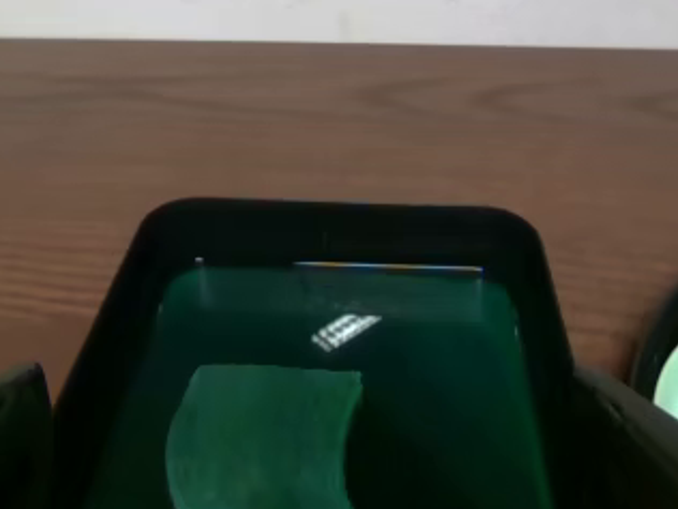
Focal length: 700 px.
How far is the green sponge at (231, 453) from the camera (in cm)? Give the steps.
Physical size: about 6.8 cm
Edge pixels: (166, 453), (344, 453)
Apparent size = 344 - 166 = 178 px
Depth = focal length * physical size / apparent size = 700 * 6.8 / 178 = 26.7 cm
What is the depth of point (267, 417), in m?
0.28
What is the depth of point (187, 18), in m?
0.60
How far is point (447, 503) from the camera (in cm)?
25.3
